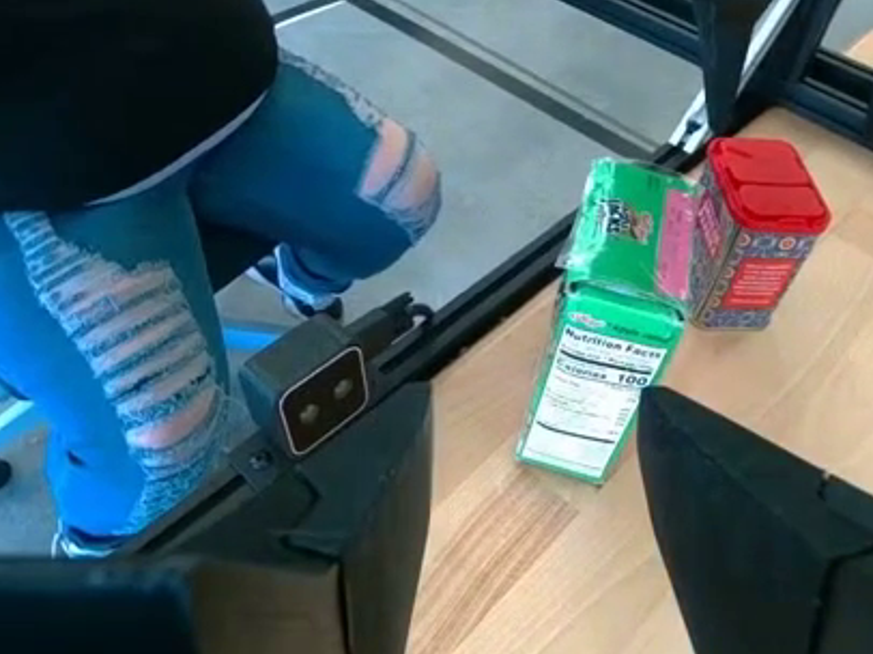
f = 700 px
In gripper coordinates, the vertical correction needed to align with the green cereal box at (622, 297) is 1.0 inches down.
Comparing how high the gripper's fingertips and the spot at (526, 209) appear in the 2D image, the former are lower.
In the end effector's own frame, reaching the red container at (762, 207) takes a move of 4.8 inches right, 0.8 inches down and 8.9 inches forward.
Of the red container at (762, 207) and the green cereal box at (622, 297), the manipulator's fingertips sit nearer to the green cereal box.
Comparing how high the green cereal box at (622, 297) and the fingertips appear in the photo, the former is higher.
